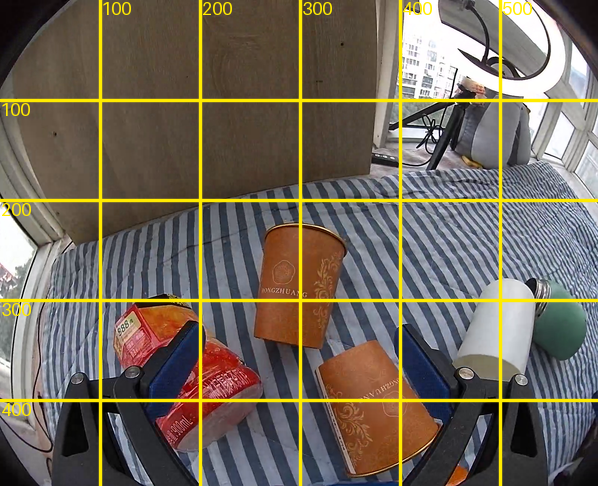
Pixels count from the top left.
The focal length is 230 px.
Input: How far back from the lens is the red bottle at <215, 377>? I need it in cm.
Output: ~10.8 centimetres
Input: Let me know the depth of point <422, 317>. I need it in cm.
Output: ~19.8 centimetres
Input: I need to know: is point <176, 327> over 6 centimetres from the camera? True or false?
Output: true
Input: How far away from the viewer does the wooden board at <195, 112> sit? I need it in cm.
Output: ~22.4 centimetres
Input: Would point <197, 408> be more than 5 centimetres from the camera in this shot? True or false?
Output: true
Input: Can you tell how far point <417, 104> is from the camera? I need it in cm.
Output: ~36.2 centimetres
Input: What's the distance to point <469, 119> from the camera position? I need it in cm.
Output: ~34.4 centimetres
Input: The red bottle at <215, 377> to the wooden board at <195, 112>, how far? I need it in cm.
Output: ~28.3 centimetres
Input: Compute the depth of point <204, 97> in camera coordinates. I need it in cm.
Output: ~21.5 centimetres
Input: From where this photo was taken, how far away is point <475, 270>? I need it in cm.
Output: ~22.7 centimetres
